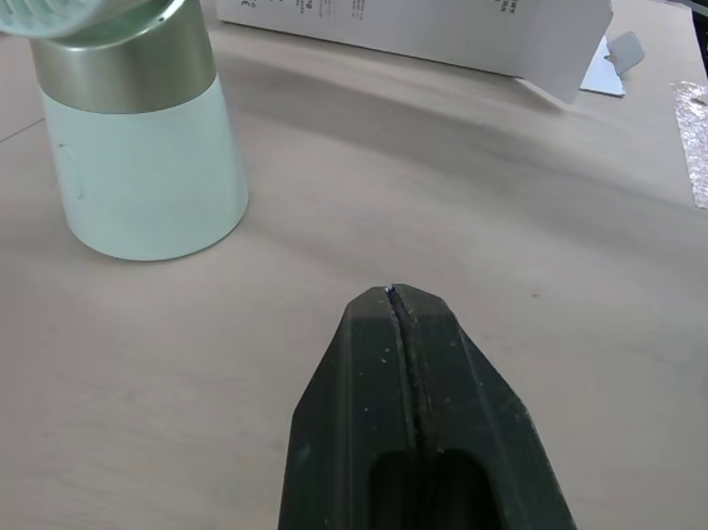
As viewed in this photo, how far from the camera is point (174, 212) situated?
0.204 metres

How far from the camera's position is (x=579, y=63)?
34.7 centimetres

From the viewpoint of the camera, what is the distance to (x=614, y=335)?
20.7 centimetres

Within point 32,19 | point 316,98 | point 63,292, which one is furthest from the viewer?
point 316,98

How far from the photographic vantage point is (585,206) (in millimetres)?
273

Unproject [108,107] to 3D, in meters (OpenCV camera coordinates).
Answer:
(-0.086, -0.055, 0.175)

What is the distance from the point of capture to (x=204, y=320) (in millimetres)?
195

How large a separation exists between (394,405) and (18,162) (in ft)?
0.892

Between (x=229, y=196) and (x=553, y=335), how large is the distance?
0.153m

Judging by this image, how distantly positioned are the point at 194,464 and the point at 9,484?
5.3 centimetres

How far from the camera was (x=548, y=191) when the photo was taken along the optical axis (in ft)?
0.918

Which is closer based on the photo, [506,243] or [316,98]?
[506,243]

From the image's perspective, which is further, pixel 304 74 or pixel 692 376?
pixel 304 74

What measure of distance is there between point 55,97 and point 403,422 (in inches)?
7.05

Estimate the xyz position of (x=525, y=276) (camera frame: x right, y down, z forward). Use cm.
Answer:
(7.9, 0.5, 22.8)

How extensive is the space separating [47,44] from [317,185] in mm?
133

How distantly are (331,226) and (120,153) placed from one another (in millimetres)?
97

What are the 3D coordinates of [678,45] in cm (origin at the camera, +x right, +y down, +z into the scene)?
(32.4, -21.9, 48.4)

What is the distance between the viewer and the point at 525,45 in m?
0.364

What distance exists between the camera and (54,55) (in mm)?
163

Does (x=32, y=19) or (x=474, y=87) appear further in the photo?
(x=474, y=87)

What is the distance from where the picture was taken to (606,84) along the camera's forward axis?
0.391 meters

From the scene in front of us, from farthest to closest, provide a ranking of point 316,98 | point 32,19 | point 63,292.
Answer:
1. point 316,98
2. point 63,292
3. point 32,19
